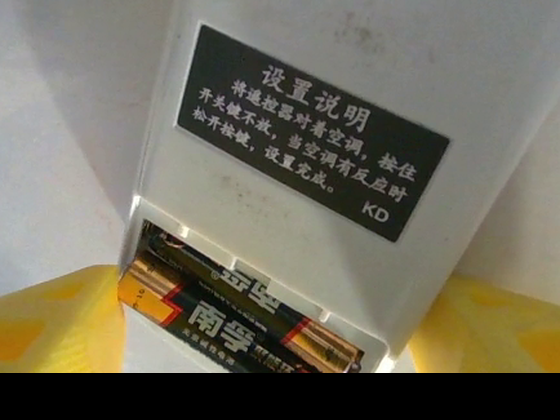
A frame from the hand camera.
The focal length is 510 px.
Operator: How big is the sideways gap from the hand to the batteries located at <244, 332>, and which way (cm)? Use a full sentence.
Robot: Relative to the jaws, the side-to-side position of the batteries located at <244, 332> is 0.5 cm left.
